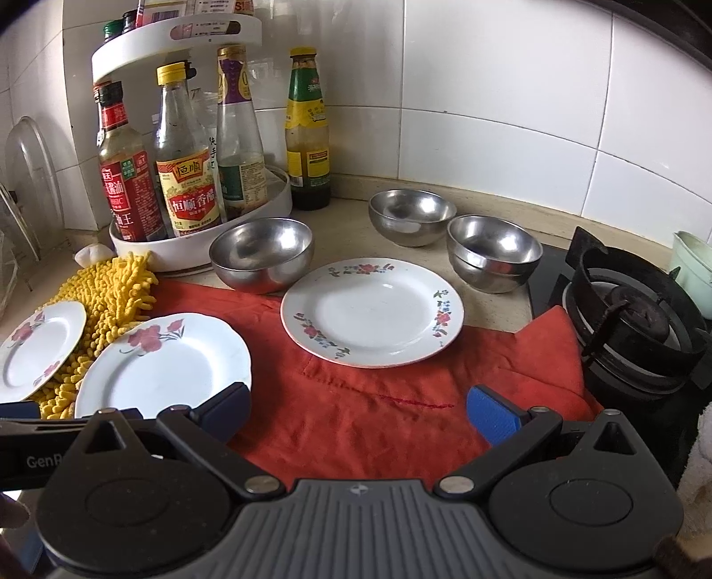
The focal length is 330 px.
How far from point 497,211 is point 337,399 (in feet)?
1.335

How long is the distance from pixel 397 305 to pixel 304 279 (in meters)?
0.100

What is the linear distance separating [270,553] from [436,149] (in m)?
0.535

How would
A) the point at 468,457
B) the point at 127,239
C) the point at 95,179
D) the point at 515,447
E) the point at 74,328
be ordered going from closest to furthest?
the point at 515,447 → the point at 468,457 → the point at 74,328 → the point at 127,239 → the point at 95,179

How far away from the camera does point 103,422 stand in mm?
68

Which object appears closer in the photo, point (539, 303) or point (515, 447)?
point (515, 447)

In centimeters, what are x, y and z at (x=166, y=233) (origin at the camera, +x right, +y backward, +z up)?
(-25.6, -38.5, 10.4)

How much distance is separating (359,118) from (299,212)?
0.184 metres

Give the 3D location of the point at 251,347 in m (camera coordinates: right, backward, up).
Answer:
(-0.095, -0.288, -0.033)

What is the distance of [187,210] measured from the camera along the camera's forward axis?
0.326m

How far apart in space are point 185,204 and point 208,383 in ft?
0.667

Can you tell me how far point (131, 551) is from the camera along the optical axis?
3.2 centimetres

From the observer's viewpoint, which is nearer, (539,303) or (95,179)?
(539,303)

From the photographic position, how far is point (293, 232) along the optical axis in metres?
0.366

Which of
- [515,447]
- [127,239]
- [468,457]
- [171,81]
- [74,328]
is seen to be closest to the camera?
[515,447]

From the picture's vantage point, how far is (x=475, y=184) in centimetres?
48.3

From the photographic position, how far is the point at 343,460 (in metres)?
0.209

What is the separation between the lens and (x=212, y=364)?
26.1 cm

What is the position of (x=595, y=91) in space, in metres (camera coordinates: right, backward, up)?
(0.355, -0.318, 0.327)

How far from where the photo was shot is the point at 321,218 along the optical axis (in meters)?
0.493

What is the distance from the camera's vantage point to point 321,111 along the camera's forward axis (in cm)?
42.5

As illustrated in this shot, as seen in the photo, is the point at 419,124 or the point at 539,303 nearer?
the point at 539,303

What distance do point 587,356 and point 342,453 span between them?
25.1 cm
